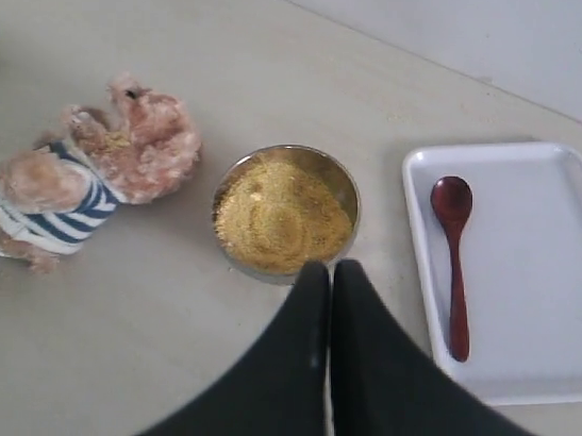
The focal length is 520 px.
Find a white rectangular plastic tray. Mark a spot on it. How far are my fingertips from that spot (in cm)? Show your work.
Where the fingertips would meet: at (332, 297), depth: about 12.0 cm
White rectangular plastic tray: at (563, 329), depth: about 46.8 cm
Ahead = object depth - fingertip depth = 46.8 - 12.0 = 34.8 cm
Right of the fingertips: about 20.3 cm
Down from the fingertips: about 11.9 cm
Distance = sqrt(ahead^2 + right^2 + down^2) = sqrt(34.8^2 + 20.3^2 + 11.9^2) = 42.0 cm
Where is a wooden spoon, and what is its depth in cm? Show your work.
Location: (451, 194)
Opposite edges: (451, 177), (451, 354)
Size in the image = 354 - 177 = 177 px
True size: about 17.5 cm
Distance from the camera = focal length * true size / size in the image = 520 * 17.5 / 177 = 51.4 cm
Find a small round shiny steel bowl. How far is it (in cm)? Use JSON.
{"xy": [310, 160], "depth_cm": 51.3}
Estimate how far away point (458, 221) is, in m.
0.524
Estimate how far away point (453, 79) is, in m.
0.656
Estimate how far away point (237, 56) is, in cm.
68.9
